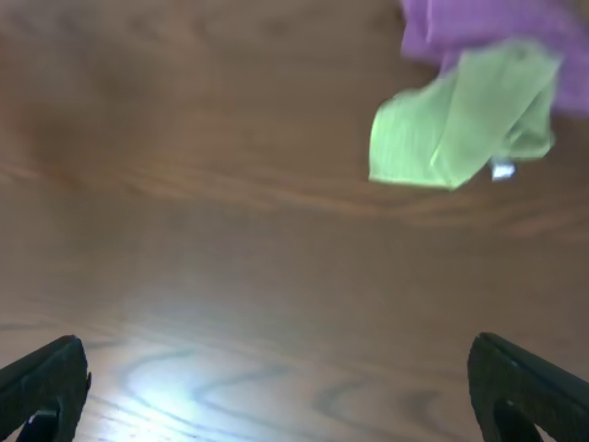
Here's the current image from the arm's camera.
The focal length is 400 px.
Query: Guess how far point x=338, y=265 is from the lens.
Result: 46.4 centimeters
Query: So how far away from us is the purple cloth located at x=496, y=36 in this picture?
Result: 45.1 centimeters
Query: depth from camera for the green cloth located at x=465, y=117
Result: 43.0 centimeters
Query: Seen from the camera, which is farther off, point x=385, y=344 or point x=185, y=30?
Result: point x=185, y=30
